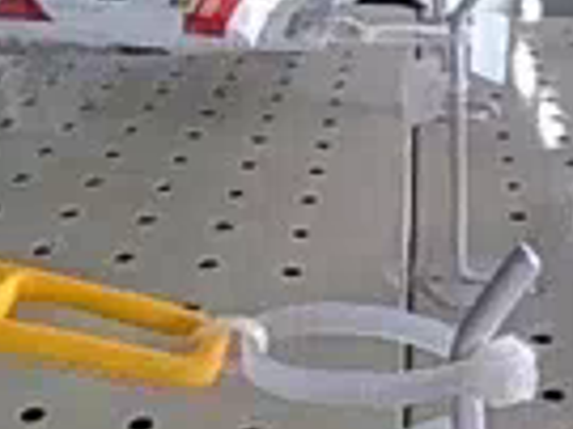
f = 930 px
I want to know how far the surface at 426,312 is from the camera.
Answer: 295mm
Quick one: how much further out is the surface at 188,180 than the surface at 27,367?
Answer: 122mm
The surface at 188,180 is how far from the surface at 222,146?
Answer: 39mm
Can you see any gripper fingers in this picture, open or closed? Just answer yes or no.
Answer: No
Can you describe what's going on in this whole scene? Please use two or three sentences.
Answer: A yellow plastic link or handle is joined to a translucent white loop that goes around a grey metal hook or rod. Behind them is a beige-grey panel dotted with rows of dark holes. Part of a white item with red markings shows along the top edge.
i need the depth for the point at 61,6
Answer: 263mm
